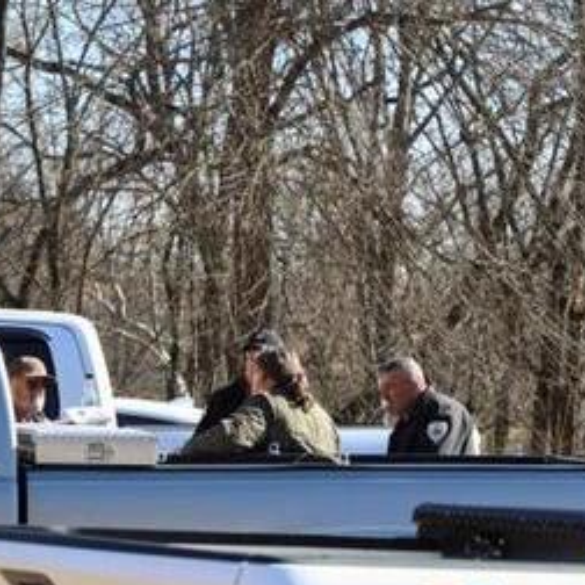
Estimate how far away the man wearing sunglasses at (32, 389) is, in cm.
2284.1
